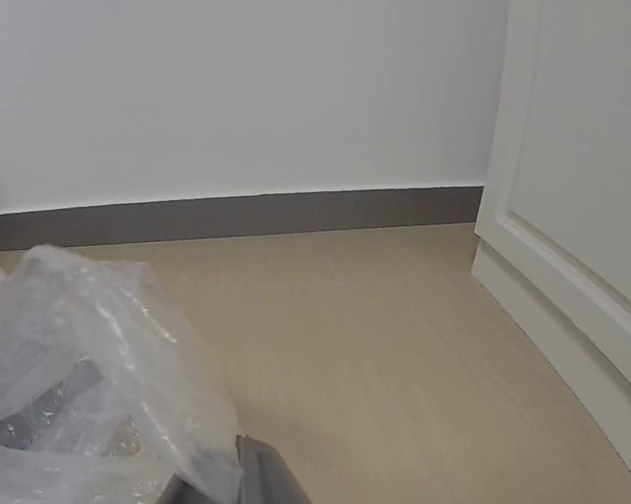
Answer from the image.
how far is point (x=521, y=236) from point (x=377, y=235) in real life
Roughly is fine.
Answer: 34 centimetres
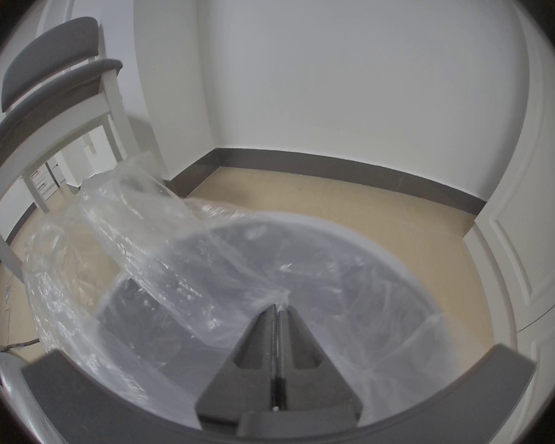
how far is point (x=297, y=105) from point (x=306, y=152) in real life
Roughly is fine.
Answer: 18 centimetres
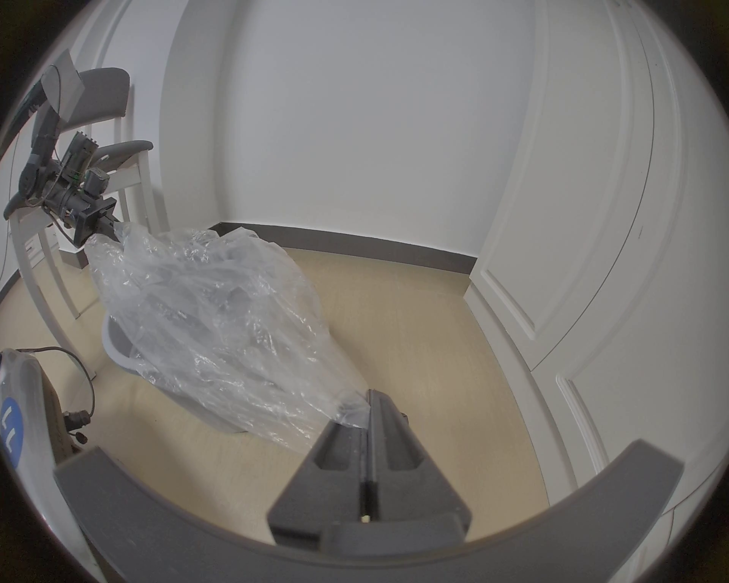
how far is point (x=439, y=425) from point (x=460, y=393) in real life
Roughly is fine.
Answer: 10 centimetres
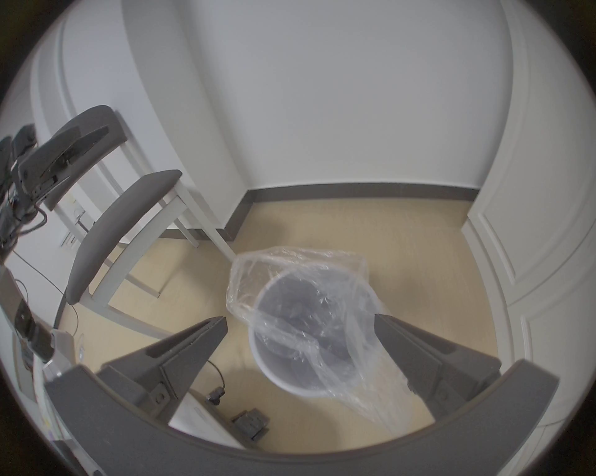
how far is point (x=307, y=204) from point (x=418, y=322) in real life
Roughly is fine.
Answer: 68 centimetres
